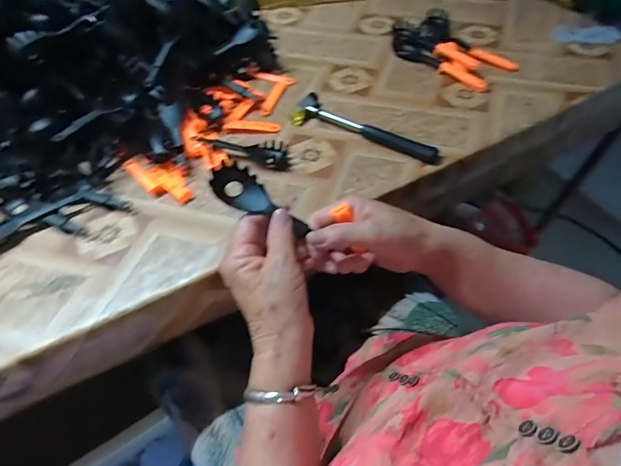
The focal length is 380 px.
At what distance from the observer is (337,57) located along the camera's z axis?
66.1 centimetres

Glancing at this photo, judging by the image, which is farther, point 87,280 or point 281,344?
point 87,280

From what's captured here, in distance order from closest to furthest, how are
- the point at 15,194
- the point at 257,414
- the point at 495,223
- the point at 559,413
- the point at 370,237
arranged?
the point at 559,413 → the point at 257,414 → the point at 370,237 → the point at 15,194 → the point at 495,223

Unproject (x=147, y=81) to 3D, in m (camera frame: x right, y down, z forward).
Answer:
(-0.210, -0.196, 0.497)

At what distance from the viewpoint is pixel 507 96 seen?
0.552 m

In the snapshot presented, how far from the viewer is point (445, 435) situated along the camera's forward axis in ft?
0.808

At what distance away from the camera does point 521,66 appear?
0.608 m

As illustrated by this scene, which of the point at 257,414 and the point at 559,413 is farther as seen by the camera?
the point at 257,414

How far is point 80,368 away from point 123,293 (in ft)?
0.339

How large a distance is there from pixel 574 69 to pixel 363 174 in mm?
387

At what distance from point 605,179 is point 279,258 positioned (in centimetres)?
142.7

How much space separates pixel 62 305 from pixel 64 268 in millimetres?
45

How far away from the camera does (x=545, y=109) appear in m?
0.532

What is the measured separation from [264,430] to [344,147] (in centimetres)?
36.4

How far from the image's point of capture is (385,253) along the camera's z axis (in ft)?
1.127

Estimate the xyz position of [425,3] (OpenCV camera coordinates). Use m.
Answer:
(0.224, -0.445, 0.748)

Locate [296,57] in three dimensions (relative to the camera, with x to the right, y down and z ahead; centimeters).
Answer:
(-2.4, -31.3, 68.6)

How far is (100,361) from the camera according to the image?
17.03 inches

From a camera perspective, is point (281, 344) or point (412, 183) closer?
point (281, 344)

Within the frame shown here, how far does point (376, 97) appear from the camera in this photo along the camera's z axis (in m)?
0.584

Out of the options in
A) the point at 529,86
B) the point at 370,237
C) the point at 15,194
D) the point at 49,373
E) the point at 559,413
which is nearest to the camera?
the point at 559,413

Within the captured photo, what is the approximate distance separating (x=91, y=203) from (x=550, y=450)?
0.491m

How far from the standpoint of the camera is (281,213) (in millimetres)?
333
